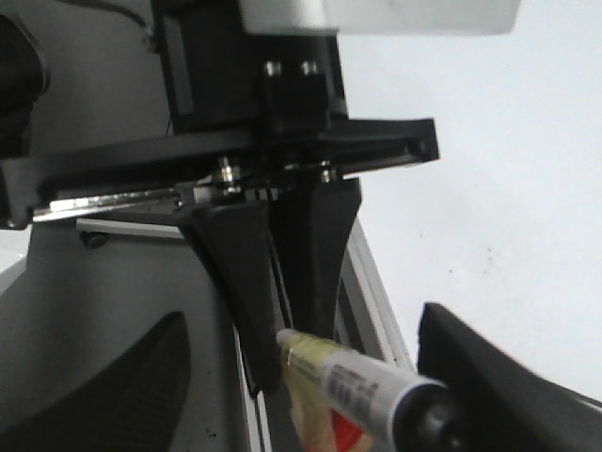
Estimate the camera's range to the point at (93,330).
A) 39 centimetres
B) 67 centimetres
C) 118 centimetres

C

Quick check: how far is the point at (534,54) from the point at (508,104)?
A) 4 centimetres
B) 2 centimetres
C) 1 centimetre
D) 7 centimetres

D

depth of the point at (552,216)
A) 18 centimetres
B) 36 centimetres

B

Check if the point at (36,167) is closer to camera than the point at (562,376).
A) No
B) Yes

B

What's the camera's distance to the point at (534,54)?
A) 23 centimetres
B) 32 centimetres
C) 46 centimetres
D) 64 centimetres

C

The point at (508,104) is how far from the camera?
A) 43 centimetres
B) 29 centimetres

A

